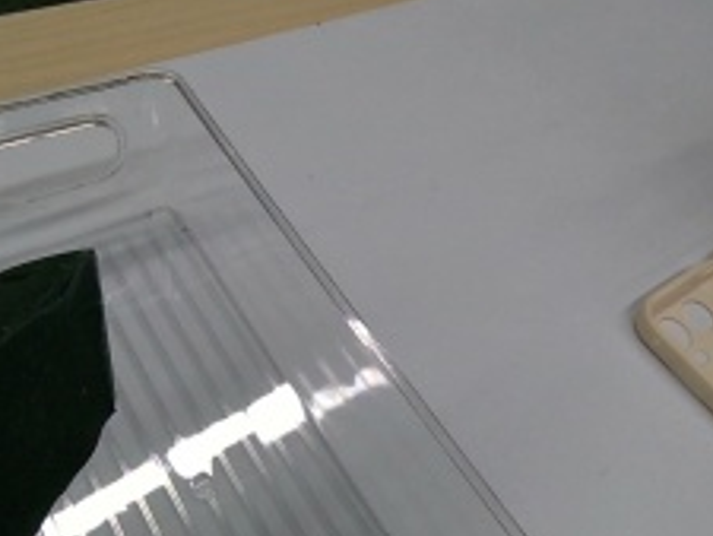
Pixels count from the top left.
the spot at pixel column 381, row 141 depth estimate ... 370 millimeters
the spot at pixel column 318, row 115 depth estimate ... 375 millimeters
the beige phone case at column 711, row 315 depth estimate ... 331 millimeters
